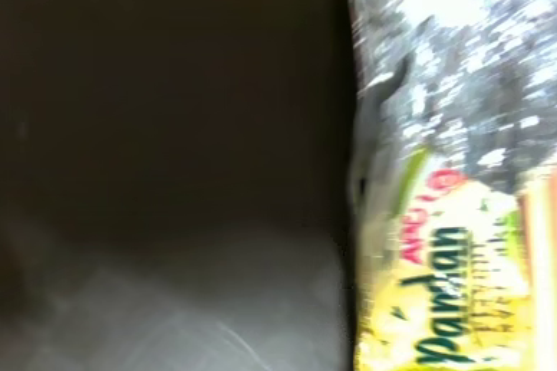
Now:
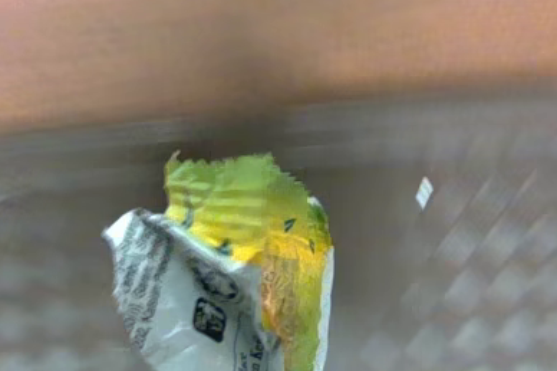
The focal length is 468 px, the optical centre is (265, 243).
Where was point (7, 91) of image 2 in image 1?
out of view
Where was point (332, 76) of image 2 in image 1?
out of view
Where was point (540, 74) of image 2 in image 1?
out of view
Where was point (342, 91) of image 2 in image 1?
out of view
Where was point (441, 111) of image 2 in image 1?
out of view
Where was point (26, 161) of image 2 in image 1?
out of view
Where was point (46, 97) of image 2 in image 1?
out of view
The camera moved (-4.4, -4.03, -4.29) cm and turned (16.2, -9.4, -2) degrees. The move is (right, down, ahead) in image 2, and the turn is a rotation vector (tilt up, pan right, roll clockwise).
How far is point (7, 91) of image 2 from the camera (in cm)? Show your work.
Same point in image 1: out of view, so can't triangulate
Estimated depth ≈ 18.3 cm
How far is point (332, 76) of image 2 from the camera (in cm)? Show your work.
Same point in image 1: out of view, so can't triangulate
Estimated depth ≈ 19.1 cm
